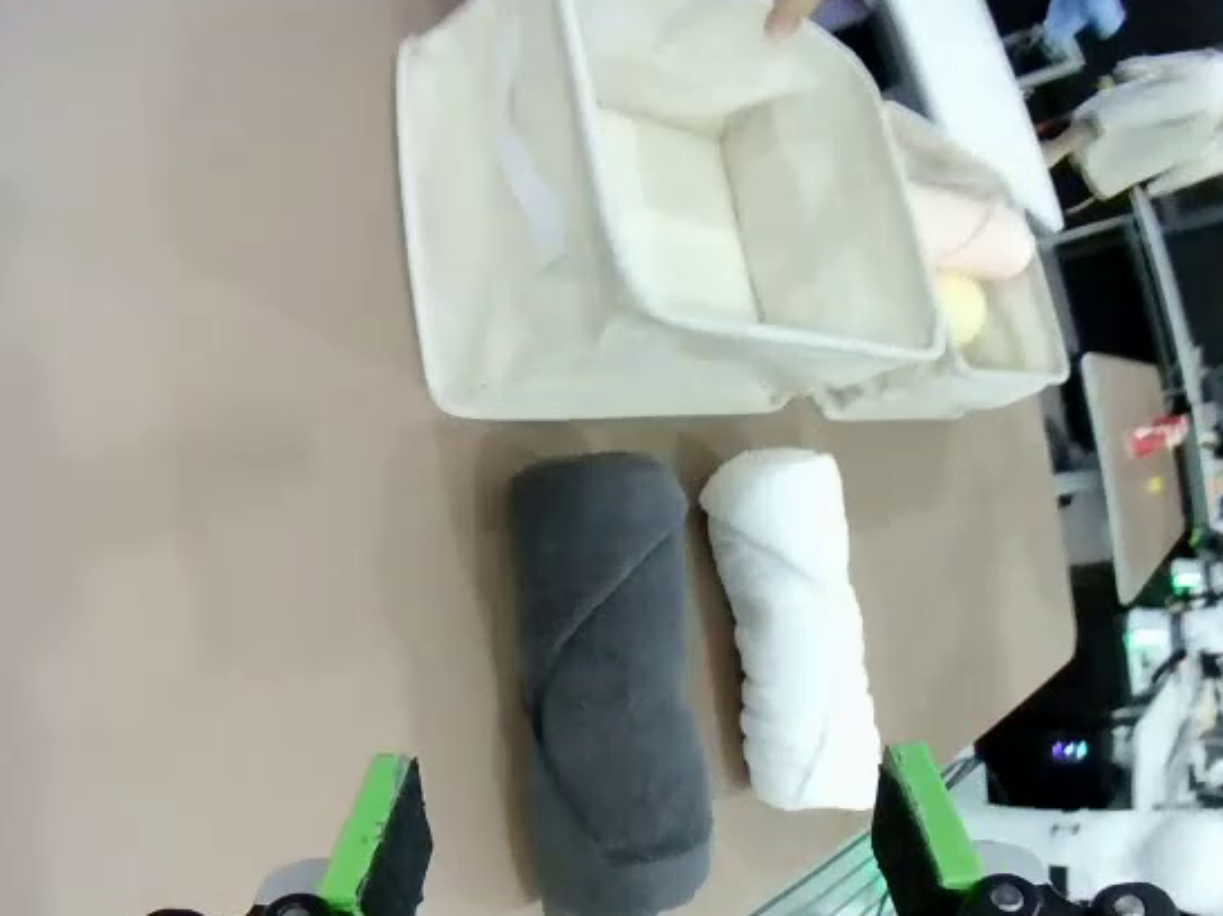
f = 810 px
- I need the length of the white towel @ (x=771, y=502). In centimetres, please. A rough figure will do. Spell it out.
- Twenty centimetres.
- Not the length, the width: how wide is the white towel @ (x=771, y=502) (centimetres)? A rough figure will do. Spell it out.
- Seven centimetres.
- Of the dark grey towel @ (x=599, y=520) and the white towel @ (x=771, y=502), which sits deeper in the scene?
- The white towel.
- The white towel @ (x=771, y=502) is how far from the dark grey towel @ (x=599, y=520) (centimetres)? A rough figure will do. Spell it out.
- Twelve centimetres.
